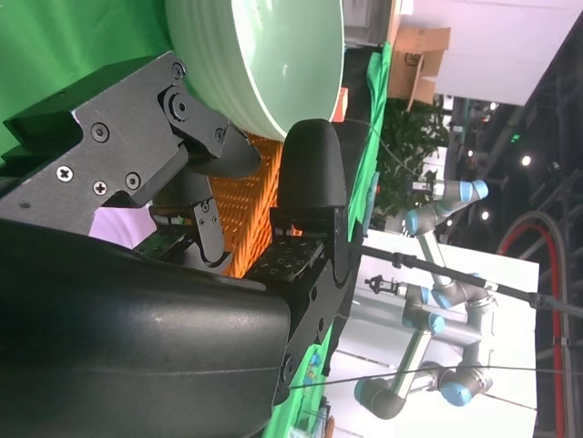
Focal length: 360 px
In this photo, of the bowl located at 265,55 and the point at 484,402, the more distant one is the point at 484,402.
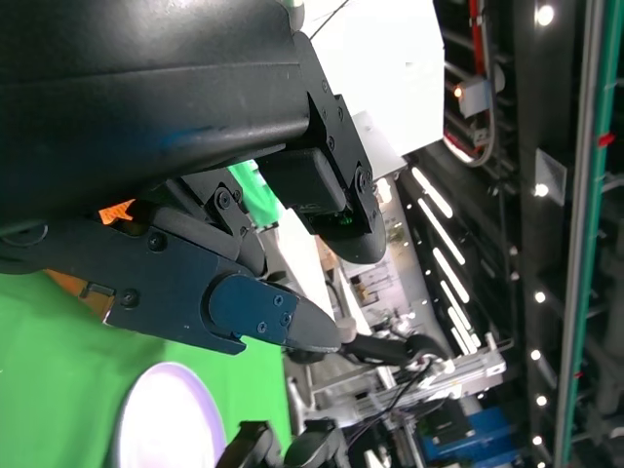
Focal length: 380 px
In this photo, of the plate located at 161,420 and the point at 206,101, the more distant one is the plate located at 161,420.
